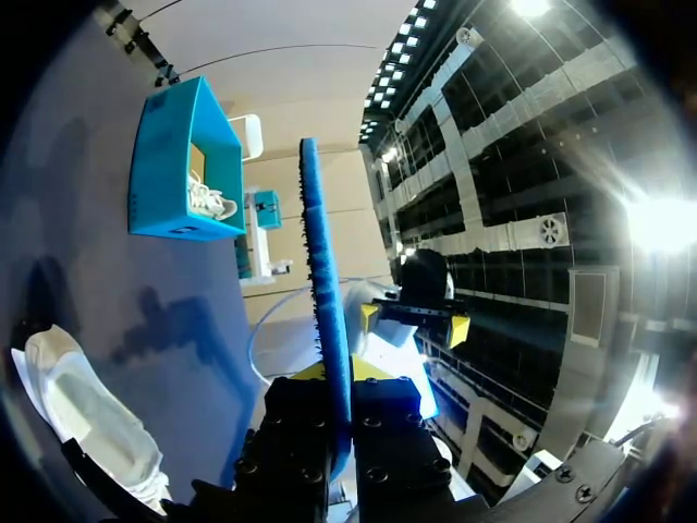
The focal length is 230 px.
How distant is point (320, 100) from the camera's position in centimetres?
191.6

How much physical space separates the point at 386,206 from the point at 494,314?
15.464 feet

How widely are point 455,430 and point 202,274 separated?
25.495 ft

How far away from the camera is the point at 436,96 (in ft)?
13.30

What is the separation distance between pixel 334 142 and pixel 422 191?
12.254 feet

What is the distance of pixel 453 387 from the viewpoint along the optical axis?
5297 millimetres

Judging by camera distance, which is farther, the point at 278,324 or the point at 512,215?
the point at 512,215

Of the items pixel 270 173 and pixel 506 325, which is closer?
pixel 270 173

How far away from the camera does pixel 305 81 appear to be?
5.300 feet

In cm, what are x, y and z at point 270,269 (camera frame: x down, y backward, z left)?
(2.2, -195.3, 66.1)

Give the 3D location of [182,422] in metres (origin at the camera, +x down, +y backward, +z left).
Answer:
(0.310, -0.293, 0.327)

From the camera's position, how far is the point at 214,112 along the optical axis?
399 millimetres

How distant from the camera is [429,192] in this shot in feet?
17.89

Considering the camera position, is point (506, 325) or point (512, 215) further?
point (506, 325)

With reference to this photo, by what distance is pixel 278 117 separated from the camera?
6.604ft

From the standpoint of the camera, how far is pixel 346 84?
1.74 meters

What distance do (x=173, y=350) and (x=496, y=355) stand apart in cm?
559.5
